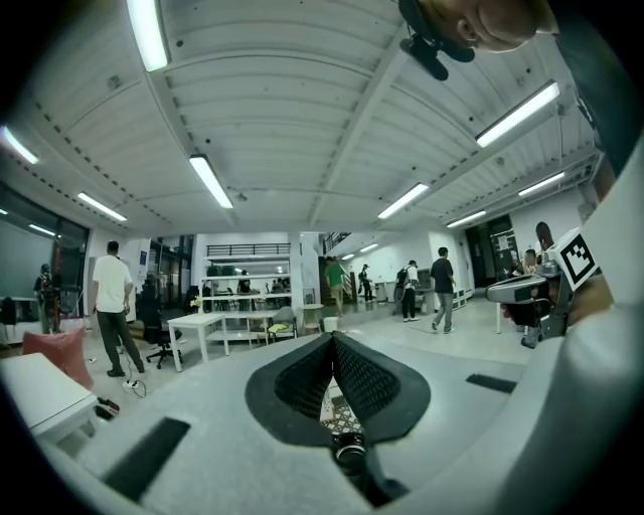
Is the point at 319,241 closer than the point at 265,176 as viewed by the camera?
No

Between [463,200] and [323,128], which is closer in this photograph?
[323,128]

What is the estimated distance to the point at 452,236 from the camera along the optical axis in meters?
4.310

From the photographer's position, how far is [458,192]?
269.4 cm

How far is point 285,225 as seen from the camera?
3736 millimetres

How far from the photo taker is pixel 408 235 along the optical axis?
4.420m

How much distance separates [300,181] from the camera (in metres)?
2.344

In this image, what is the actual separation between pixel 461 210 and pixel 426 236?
1.409 meters

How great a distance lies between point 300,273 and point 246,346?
1928mm

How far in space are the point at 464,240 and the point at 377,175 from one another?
16.307ft

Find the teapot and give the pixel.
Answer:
(350, 449)

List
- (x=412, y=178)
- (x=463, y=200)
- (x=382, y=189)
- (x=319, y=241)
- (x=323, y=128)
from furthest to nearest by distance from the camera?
1. (x=319, y=241)
2. (x=463, y=200)
3. (x=382, y=189)
4. (x=412, y=178)
5. (x=323, y=128)

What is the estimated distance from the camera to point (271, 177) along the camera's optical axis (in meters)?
2.145

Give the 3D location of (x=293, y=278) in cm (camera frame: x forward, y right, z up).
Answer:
(342.9, -77.1, -46.4)

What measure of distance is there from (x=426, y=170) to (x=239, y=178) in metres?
3.045

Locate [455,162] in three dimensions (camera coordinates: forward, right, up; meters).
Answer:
(1.826, 2.129, 1.591)

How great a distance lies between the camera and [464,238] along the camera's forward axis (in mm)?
4623

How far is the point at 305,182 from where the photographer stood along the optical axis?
2.396 m
